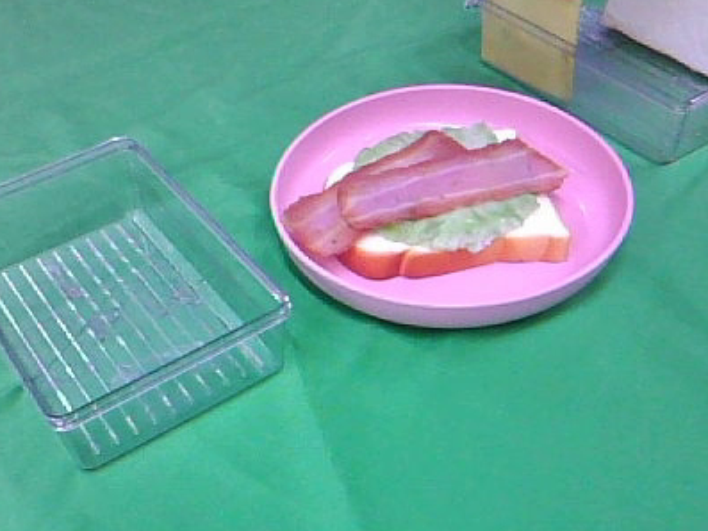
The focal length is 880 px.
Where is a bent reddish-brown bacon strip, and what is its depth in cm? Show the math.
Location: (502, 170)
Edges: (340, 205), (551, 161)
Size in pixels = √((551 - 340)² + (205 - 161)²) = 216 px
Real size ≈ 13.3 cm
Depth = focal length × real size / size in pixels = 880 × 13.3 / 216 = 54.2 cm
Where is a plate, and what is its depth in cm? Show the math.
Location: (485, 294)
Edges: (270, 205), (632, 205)
Size in pixels = 632 - 270 = 362 px
Real size ≈ 20.8 cm
Depth = focal length × real size / size in pixels = 880 × 20.8 / 362 = 50.6 cm
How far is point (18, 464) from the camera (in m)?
0.449
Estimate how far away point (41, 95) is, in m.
0.675
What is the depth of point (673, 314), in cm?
48.7
